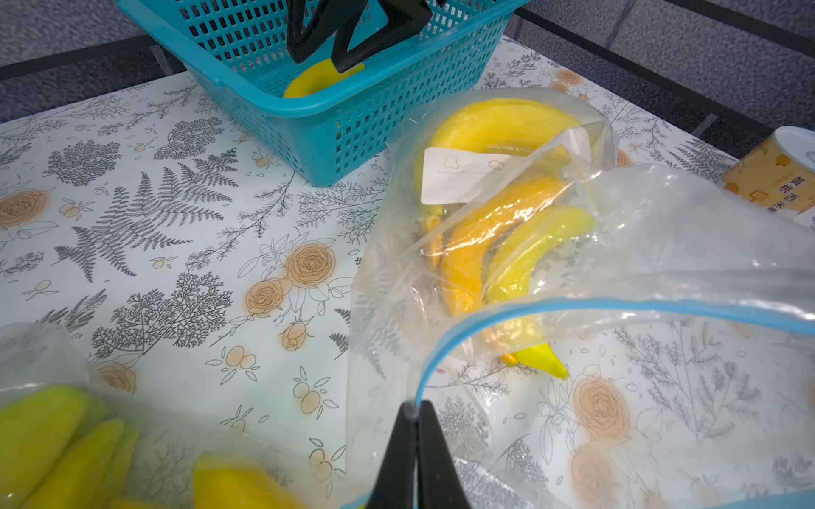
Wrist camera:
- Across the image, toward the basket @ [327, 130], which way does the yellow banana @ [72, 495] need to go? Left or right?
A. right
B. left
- A
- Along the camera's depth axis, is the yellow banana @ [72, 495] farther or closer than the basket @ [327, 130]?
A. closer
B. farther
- A
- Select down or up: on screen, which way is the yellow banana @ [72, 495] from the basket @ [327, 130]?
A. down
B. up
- A
